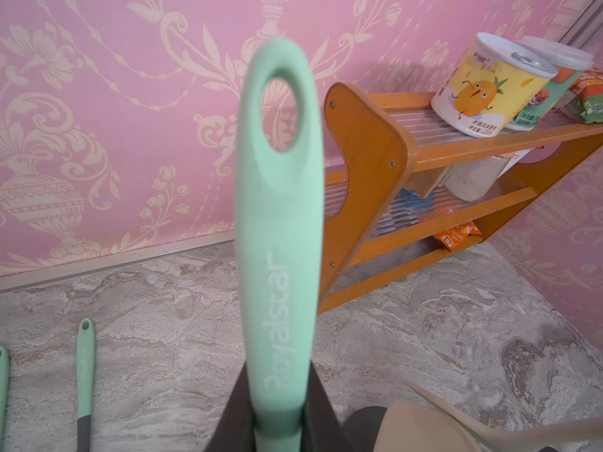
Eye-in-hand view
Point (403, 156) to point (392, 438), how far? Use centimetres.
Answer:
Approximately 23.9 cm.
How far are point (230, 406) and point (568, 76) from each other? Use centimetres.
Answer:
Approximately 38.8 cm.
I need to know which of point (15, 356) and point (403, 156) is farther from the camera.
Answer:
Point (15, 356).
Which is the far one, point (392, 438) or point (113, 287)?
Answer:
Point (113, 287).
